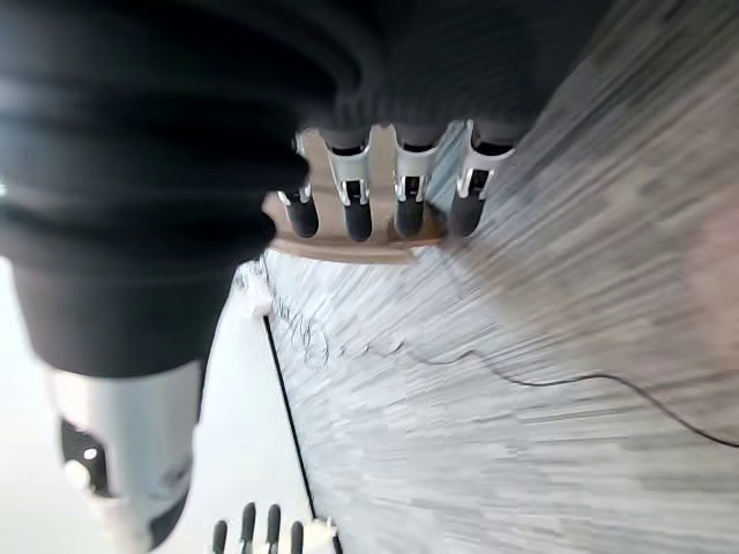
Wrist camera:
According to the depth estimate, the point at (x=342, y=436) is 204.5 centimetres from the camera.
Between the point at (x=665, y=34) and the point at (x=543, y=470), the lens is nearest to the point at (x=665, y=34).
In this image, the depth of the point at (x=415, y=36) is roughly 5.5 centimetres.
